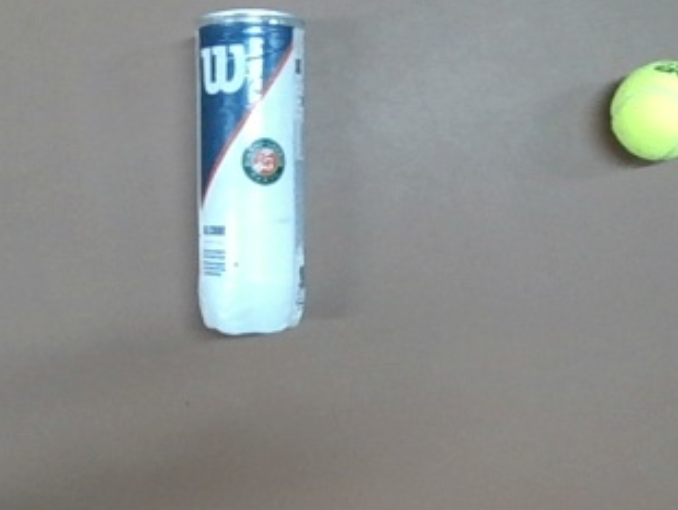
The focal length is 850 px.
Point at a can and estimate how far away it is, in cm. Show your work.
Pixel: (248, 47)
Edges: (250, 9), (250, 333)
Apparent size = 333 - 9 = 324 px
Real size ~ 21.1 cm
Depth = focal length * real size / apparent size = 850 * 21.1 / 324 = 55.4 cm
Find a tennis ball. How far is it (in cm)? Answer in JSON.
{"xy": [661, 103], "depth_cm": 56.1}
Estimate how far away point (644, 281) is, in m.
0.638
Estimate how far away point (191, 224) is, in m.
0.636
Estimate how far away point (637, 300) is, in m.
0.641
